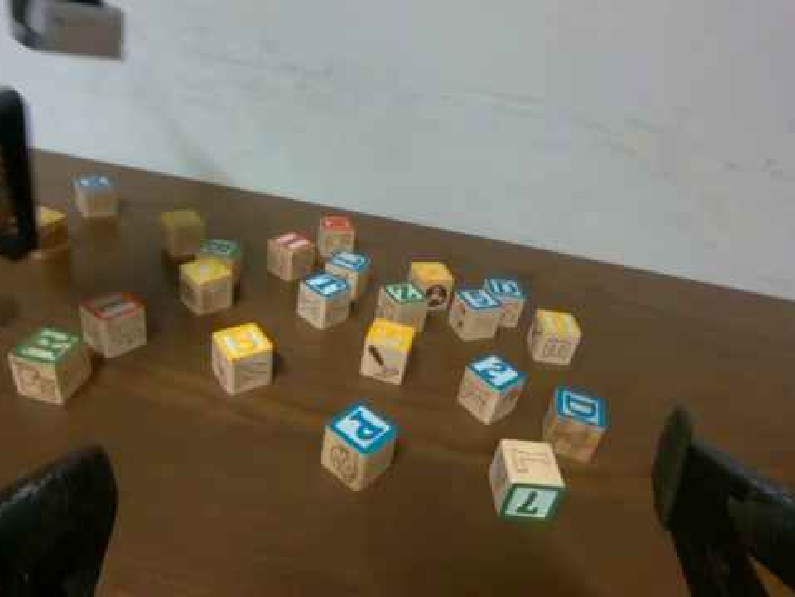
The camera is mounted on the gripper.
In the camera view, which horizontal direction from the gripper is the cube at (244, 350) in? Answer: left
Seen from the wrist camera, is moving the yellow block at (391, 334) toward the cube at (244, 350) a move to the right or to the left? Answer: left
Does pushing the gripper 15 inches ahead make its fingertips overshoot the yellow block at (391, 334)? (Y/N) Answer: Y
